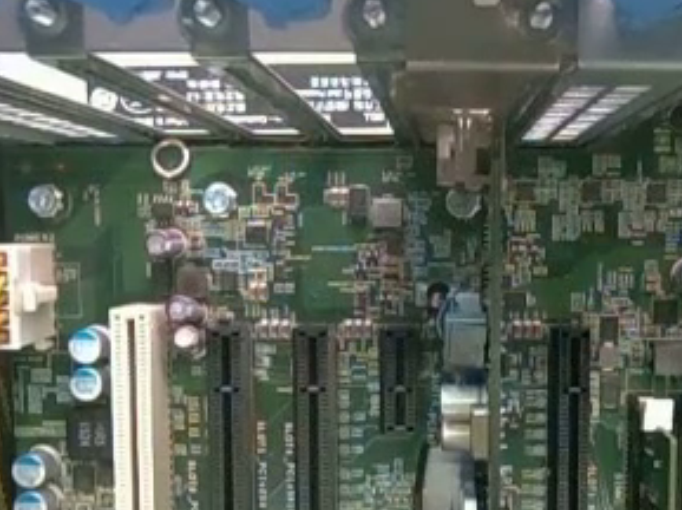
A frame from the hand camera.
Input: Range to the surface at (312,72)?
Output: about 134 mm
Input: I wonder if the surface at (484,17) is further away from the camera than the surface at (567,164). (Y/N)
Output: N
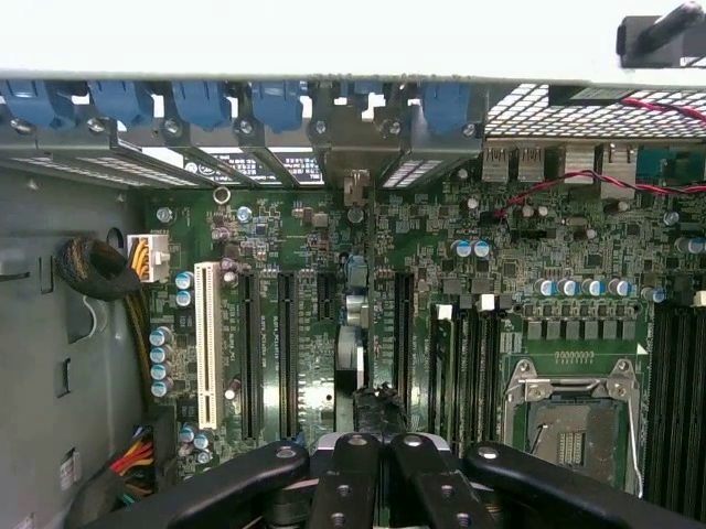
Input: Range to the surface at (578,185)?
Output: about 209 mm
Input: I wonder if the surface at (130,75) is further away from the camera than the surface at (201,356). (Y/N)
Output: N
